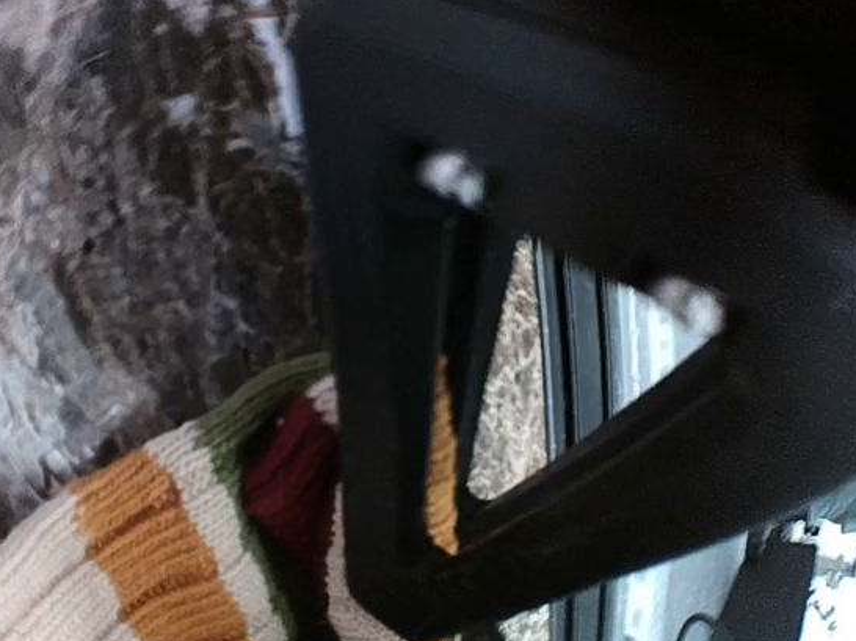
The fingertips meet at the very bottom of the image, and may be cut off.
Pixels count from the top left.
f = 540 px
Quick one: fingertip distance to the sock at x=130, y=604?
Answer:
54 millimeters
